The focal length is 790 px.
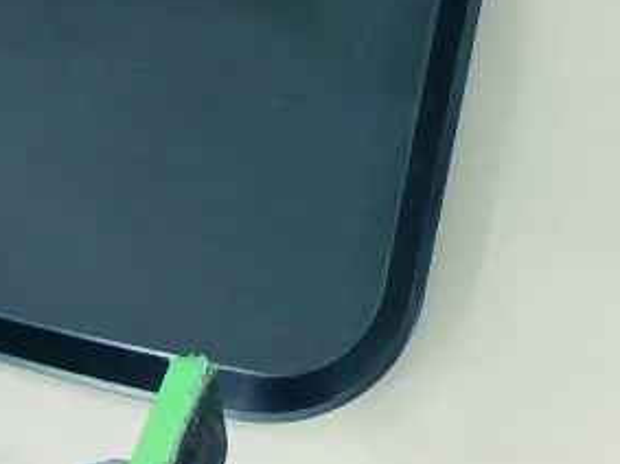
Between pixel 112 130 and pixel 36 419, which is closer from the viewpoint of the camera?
pixel 112 130

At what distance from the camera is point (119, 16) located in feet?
0.953

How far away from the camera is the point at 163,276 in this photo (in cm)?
30.8

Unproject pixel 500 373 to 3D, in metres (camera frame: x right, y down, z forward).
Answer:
(0.076, 0.058, 0.312)

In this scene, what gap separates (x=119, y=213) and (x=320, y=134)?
0.279 ft

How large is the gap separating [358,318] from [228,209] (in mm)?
65

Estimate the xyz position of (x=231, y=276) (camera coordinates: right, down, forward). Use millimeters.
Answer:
(-31, 18, 305)

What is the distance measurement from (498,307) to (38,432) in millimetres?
206

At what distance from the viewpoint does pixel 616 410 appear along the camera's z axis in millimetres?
311

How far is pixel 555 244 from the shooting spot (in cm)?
30.0

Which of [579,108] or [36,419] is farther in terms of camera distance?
[36,419]

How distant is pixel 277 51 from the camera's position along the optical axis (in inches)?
11.35

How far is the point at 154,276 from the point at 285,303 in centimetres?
5.3

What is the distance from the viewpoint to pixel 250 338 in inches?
12.18

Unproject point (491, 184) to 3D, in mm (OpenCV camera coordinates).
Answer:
(69, -18, 297)

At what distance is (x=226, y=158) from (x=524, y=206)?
116mm

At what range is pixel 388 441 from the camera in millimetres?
321

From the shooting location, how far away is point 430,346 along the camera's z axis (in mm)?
312

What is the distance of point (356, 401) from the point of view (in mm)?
318

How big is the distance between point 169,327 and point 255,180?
0.225 feet
